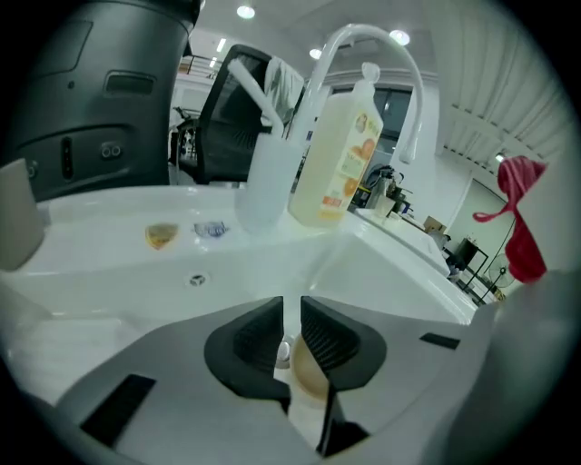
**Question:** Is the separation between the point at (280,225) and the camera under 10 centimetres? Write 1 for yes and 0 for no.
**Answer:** 0

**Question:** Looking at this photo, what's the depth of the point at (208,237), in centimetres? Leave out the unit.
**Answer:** 13.7

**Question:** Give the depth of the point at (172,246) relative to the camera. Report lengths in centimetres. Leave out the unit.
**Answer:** 11.0

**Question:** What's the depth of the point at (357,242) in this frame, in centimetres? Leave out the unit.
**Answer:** 26.2

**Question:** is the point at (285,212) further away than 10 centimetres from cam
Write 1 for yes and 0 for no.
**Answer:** 1

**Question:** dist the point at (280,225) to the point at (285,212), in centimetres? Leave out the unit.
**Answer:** 5.0

